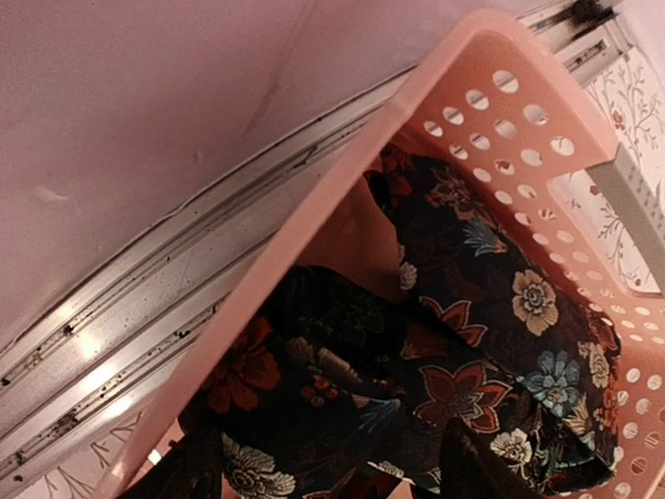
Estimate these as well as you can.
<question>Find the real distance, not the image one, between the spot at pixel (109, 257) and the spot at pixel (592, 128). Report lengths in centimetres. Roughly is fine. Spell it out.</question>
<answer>Twenty centimetres</answer>
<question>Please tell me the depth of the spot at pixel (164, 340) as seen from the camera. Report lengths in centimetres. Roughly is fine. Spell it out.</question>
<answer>Sixteen centimetres</answer>
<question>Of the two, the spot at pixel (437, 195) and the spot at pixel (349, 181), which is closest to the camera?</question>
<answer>The spot at pixel (349, 181)</answer>
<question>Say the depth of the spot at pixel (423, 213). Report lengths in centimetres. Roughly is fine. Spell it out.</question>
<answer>Thirteen centimetres</answer>
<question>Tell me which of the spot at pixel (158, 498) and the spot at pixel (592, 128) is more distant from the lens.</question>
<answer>The spot at pixel (592, 128)</answer>
